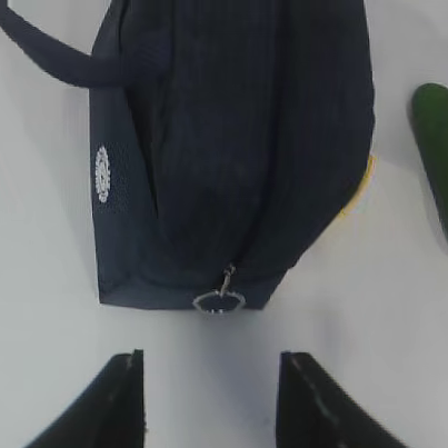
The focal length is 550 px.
From the camera's view, which side of the cucumber at (441,125) faces away from the round white logo at (101,160), left or right, so a sideways reach there won't hit the round white logo at (101,160)?
Answer:
right
If this photo were printed on thin paper and held up to a light, would the cucumber at (441,125) look to the left or right of the round white logo at (101,160) when seen from the front?
Answer:
right
